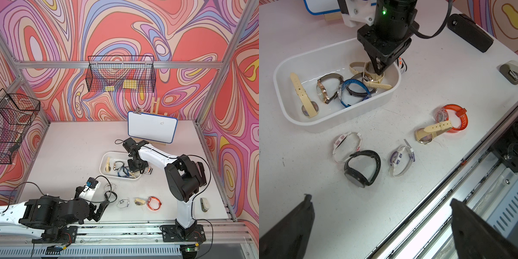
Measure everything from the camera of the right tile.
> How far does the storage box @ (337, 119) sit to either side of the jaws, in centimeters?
8.2 centimeters left
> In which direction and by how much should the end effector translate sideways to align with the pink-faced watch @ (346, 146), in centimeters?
7.1 centimeters left
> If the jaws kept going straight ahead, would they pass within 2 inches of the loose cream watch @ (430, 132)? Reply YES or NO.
NO
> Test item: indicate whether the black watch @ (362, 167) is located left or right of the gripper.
Left
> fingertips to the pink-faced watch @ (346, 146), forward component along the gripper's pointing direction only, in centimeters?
19.5 centimeters
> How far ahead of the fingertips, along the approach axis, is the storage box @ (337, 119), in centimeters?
19.7 centimeters
